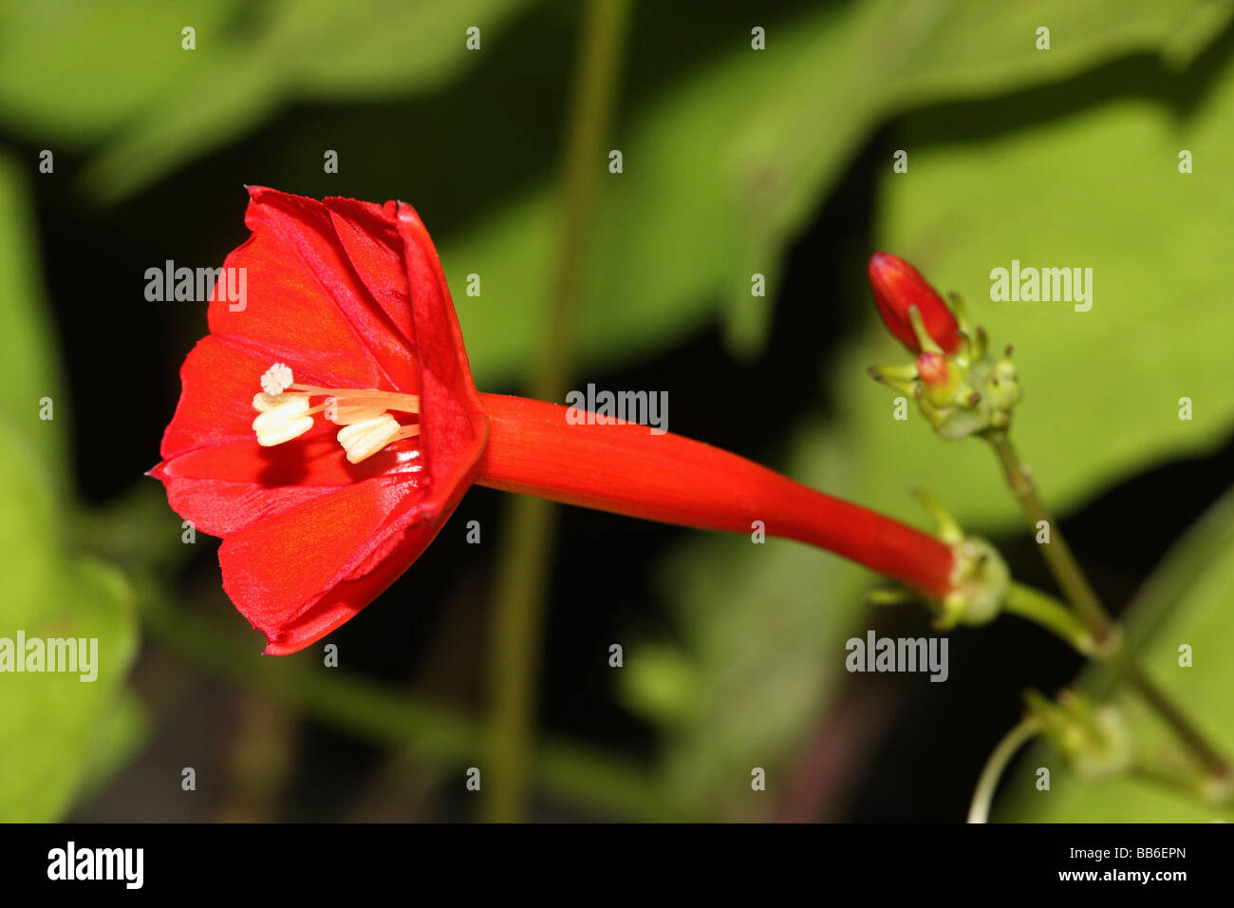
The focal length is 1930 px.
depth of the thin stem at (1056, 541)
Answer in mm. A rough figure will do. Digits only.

95

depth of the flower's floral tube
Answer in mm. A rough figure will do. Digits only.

89

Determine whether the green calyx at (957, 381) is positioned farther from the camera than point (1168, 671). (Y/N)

N

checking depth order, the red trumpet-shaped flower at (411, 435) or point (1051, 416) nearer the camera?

red trumpet-shaped flower at (411, 435)

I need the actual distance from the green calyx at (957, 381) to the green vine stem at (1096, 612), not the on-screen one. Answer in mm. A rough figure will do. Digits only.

15

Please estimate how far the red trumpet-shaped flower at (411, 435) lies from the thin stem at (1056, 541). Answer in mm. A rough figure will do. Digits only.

32

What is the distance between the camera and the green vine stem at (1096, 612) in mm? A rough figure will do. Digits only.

98

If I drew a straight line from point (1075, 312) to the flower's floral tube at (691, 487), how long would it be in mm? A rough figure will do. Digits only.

35

